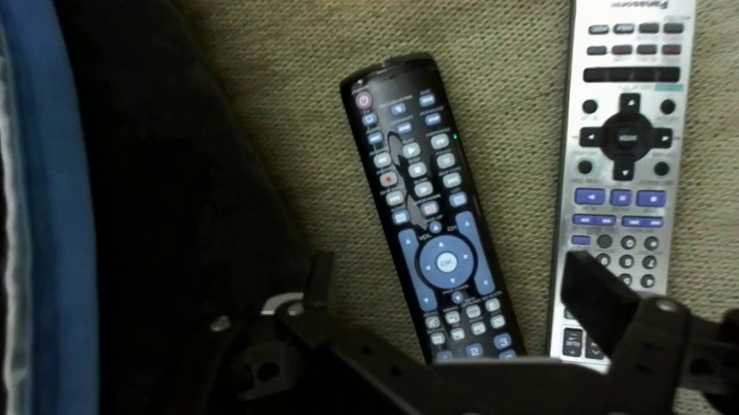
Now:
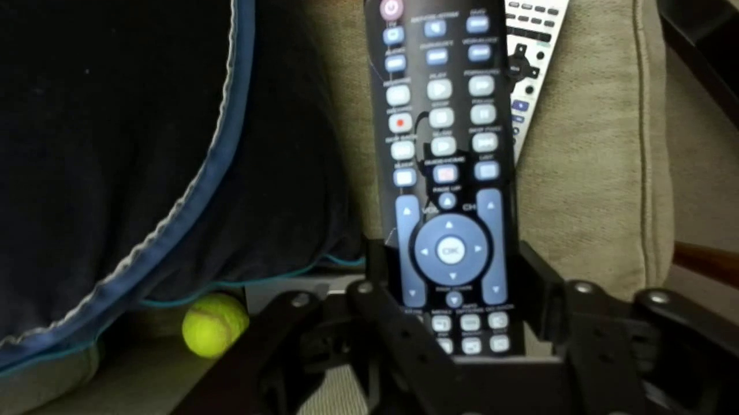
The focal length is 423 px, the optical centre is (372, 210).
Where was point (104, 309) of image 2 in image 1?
out of view
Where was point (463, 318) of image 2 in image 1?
moved
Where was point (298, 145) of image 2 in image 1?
out of view
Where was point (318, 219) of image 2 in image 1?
out of view
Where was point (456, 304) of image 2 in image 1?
moved
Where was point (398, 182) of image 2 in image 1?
moved
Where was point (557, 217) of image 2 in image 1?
out of view
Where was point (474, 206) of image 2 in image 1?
moved
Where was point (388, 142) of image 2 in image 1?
moved
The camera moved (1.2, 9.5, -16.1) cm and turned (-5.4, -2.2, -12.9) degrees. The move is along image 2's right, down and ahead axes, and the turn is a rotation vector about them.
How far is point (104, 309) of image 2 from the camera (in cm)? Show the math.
In image 1: out of view, so can't triangulate
Depth ≈ 25.0 cm
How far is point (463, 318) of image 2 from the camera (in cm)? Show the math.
In image 1: it moved, so can't triangulate
Depth ≈ 15.1 cm
